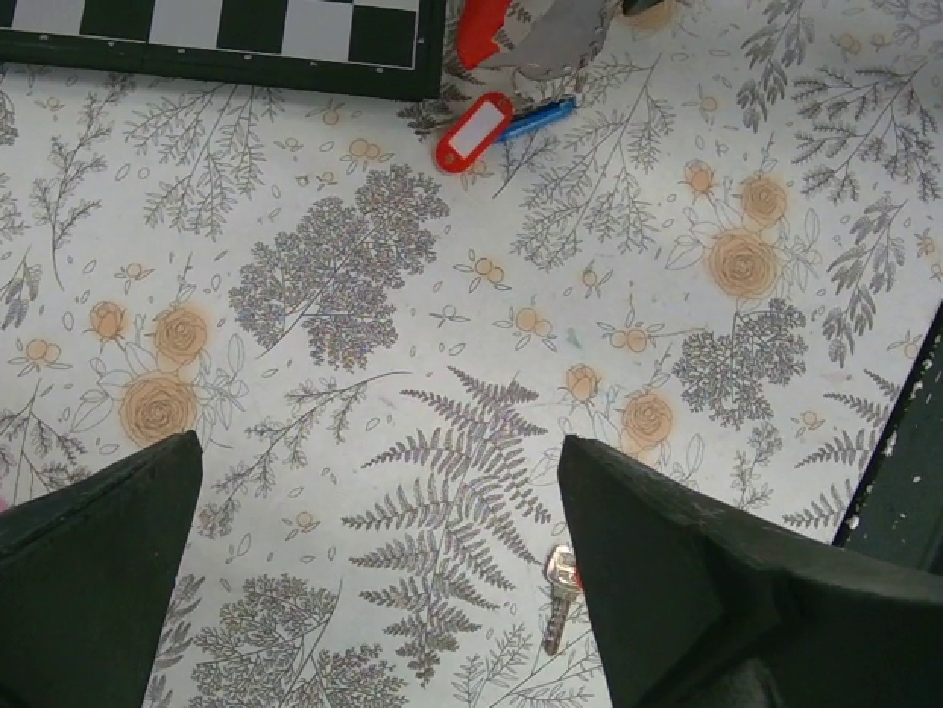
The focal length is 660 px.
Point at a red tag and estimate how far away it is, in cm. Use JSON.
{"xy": [479, 128], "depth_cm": 35.0}
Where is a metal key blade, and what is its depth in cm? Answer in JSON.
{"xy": [559, 570], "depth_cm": 32.9}
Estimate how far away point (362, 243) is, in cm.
35.4
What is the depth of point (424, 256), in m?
0.35
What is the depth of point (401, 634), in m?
0.32
